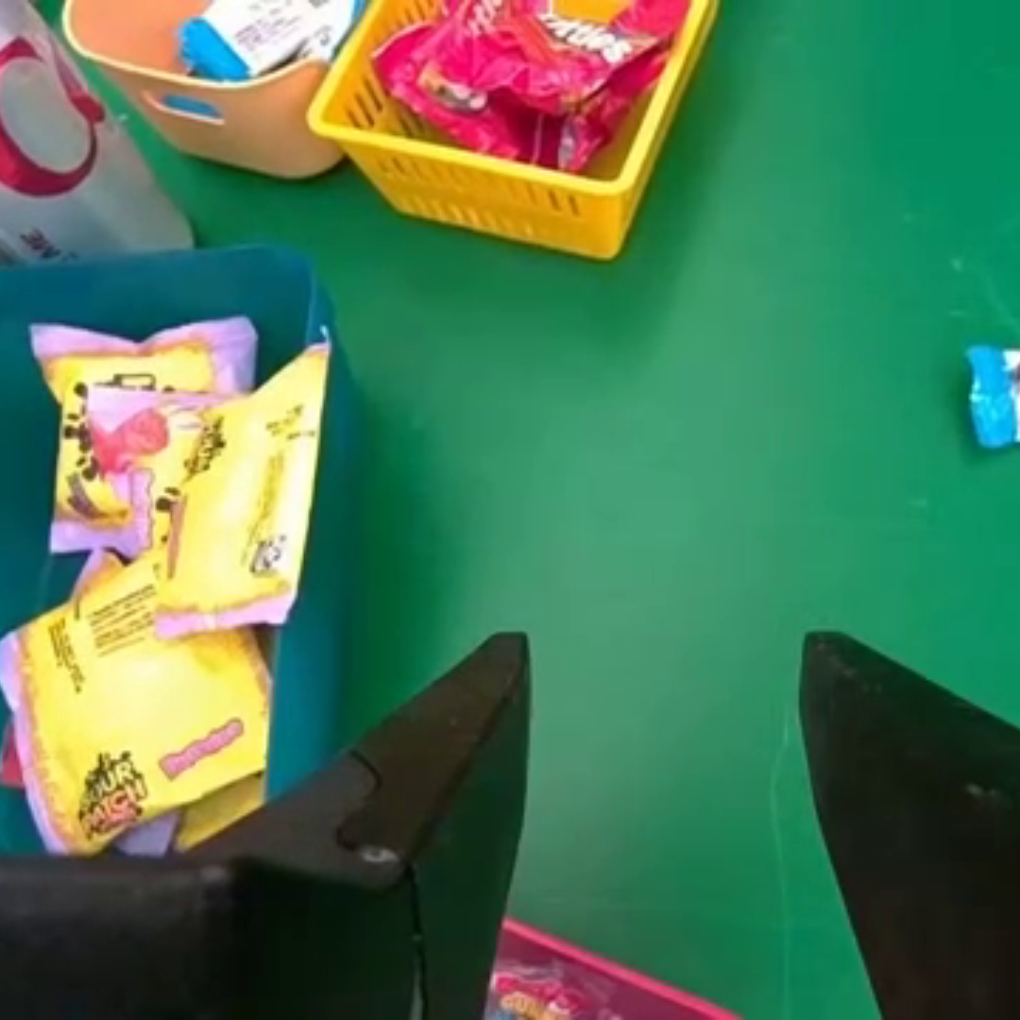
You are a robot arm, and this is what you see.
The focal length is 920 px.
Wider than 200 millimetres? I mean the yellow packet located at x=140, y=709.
no

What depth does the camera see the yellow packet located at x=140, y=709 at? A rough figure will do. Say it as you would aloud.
two hundred sixty-four millimetres

